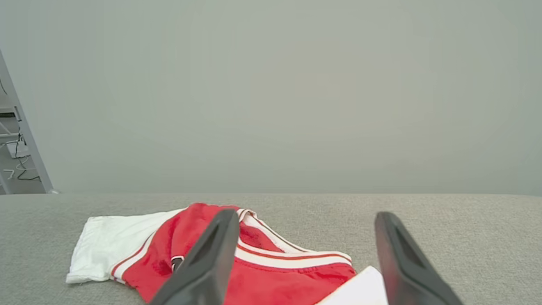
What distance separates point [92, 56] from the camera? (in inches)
It's about 28.7 in away.
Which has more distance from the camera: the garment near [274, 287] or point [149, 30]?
The more distant is point [149, 30].
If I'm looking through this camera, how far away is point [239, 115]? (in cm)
About 70.9 cm.
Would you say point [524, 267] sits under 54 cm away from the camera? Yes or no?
yes
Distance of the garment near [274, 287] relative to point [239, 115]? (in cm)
The distance is about 49.2 cm.
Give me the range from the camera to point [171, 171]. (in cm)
Point [171, 171] sits about 79.2 cm away.
